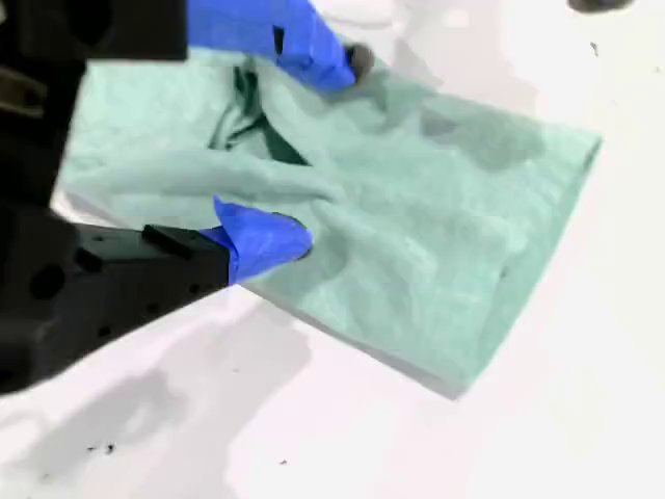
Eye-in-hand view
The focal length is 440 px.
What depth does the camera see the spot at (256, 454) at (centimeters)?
16.7 cm.
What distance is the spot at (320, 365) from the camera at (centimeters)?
17.8 cm.
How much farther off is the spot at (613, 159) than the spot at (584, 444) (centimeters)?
4.6 cm.
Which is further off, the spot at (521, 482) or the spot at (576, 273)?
The spot at (576, 273).
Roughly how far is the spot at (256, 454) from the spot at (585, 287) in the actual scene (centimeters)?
14.6 cm.
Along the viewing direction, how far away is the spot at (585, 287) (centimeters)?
18.4 cm.
